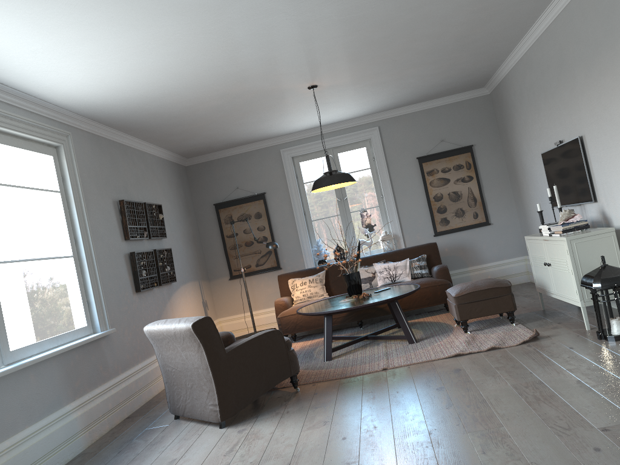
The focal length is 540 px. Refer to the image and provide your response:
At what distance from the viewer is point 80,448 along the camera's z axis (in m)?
3.93

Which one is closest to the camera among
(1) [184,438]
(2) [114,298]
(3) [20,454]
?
(3) [20,454]

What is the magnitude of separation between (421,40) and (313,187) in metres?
1.74

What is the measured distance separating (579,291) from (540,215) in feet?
3.35

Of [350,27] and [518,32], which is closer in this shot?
[350,27]

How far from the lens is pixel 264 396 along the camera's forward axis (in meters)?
4.38

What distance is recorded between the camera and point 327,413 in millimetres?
3594

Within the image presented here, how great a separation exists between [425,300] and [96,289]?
3.55 m

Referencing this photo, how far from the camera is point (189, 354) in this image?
3.88 m

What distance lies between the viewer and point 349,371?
4557mm

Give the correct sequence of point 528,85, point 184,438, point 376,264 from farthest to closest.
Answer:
point 376,264, point 528,85, point 184,438

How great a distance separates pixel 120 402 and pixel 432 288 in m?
3.54

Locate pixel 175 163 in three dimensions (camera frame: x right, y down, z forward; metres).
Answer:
(-1.88, -0.92, 7.53)

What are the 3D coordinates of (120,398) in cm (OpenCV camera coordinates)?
(-164, 146, 463)

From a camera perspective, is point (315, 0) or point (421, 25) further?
point (421, 25)

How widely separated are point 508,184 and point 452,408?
4.93 meters

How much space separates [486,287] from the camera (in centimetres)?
492

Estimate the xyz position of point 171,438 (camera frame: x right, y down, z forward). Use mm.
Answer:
(-980, 1481, 3805)

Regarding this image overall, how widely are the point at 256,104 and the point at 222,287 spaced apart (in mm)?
3086

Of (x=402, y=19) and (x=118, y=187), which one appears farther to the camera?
(x=118, y=187)

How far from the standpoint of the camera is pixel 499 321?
521 centimetres

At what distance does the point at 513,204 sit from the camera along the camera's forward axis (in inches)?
292

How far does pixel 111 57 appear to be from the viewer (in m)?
3.84
